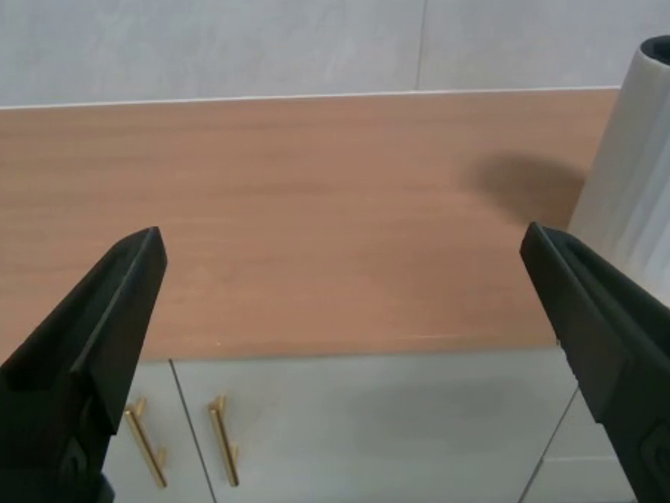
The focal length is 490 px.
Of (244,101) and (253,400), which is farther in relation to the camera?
(244,101)

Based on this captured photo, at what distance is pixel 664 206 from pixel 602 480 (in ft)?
1.477

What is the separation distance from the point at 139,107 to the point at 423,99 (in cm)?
50.6

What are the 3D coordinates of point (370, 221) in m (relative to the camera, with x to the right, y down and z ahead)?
(0.040, -0.035, 0.547)

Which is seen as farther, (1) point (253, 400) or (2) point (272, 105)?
(2) point (272, 105)

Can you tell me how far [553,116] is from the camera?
807 millimetres

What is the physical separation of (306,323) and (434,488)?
35.6cm

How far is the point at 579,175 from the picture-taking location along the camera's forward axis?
2.103ft

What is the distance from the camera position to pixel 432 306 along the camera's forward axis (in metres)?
0.437

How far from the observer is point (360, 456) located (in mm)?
541

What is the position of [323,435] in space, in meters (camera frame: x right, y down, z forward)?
(-0.013, 0.195, 0.500)

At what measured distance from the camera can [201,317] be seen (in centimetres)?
42.1

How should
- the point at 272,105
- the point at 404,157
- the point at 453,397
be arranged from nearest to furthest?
the point at 453,397 → the point at 404,157 → the point at 272,105

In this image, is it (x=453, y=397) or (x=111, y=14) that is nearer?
(x=453, y=397)

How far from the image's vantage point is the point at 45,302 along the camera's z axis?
434 millimetres

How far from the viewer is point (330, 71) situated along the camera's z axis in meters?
0.853

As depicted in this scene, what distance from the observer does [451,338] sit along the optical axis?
40.9 cm

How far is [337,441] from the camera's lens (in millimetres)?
513

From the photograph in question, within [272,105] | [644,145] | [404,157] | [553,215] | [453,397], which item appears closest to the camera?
[644,145]

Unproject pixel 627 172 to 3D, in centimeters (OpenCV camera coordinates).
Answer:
(24.5, -6.6, 40.8)

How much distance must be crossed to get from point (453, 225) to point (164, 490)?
470mm

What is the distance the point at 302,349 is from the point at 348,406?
0.106 metres

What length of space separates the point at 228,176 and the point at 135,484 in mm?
399
